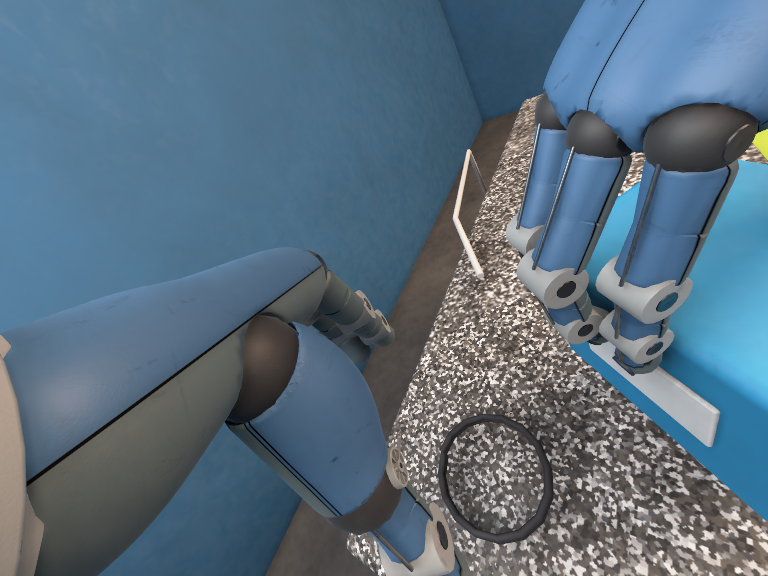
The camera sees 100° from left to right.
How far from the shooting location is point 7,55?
2.480 ft

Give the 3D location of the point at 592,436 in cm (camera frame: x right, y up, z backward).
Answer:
(22.8, -16.3, -35.5)

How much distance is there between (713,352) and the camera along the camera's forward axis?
0.168 m

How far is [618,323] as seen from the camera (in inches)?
6.90

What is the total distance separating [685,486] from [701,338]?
0.222m

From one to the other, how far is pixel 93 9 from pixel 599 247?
4.382 feet

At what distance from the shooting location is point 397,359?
1.595 meters

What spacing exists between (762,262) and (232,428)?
281 mm

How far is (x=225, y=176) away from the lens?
44.57 inches

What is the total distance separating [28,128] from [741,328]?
4.190 feet

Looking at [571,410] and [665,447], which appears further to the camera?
[571,410]

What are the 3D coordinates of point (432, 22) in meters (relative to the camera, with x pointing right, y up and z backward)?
(0.315, 1.724, -2.105)

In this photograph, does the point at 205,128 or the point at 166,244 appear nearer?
the point at 166,244

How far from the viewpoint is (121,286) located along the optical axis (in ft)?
3.018

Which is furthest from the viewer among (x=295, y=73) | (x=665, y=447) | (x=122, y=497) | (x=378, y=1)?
(x=378, y=1)

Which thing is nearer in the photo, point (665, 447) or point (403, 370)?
point (665, 447)

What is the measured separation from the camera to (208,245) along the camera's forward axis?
3.586 feet

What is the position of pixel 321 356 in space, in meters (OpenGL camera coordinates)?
(-0.023, -0.025, -0.119)

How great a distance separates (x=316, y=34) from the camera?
1416 mm

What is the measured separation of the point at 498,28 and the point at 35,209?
2605 millimetres

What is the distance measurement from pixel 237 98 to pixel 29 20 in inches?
19.83

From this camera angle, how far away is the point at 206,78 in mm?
1082

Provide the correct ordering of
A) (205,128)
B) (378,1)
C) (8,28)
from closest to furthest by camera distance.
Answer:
(8,28), (205,128), (378,1)
